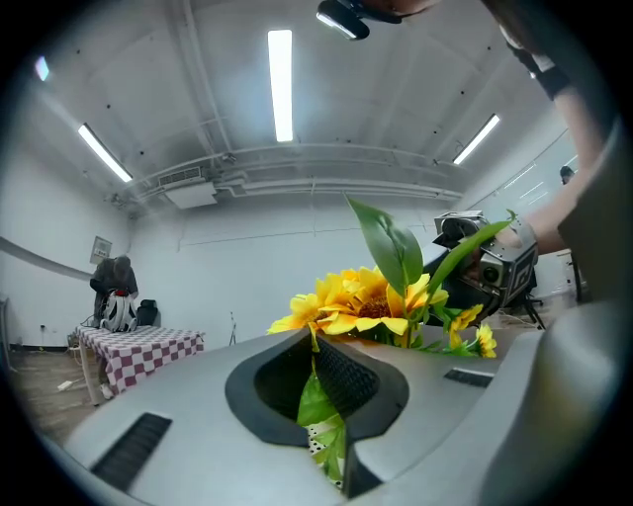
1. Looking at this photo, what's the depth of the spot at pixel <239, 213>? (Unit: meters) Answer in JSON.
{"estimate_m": 2.49}
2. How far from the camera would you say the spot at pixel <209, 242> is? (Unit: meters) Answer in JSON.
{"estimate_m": 2.27}
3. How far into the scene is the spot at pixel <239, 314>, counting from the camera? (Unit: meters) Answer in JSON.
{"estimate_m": 1.98}
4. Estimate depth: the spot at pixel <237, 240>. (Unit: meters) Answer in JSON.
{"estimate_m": 2.34}
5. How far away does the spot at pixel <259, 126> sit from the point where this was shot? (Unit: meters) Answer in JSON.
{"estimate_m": 1.85}
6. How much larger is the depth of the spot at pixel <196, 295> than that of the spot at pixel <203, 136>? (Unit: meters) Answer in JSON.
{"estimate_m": 0.45}
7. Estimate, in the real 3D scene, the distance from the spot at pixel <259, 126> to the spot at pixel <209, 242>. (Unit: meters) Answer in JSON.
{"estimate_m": 2.08}
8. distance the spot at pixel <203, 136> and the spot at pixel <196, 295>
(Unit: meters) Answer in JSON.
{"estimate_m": 2.42}
